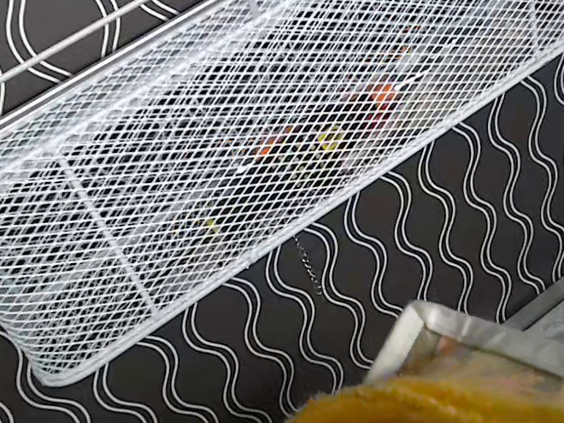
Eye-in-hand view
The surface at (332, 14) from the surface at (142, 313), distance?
16.9 cm
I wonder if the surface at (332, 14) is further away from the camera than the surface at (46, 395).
no
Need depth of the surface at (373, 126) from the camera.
30.8 cm
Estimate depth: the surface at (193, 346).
46.0 cm
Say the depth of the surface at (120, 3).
36.9 cm
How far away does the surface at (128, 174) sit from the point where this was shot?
27.1 cm
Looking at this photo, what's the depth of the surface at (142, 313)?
28.2 cm
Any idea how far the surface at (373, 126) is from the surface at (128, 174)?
12.9 cm
